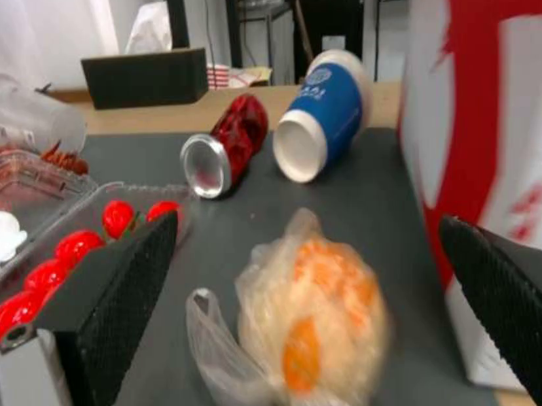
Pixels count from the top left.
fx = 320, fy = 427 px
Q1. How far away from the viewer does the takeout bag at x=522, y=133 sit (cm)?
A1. Roughly 12.0 centimeters.

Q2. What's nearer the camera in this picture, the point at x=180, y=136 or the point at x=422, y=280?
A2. the point at x=422, y=280

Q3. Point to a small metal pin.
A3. I'd need a view that shows the small metal pin, and this one doesn't.

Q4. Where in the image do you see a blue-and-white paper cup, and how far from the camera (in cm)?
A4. x=322, y=121, 32.8 centimeters

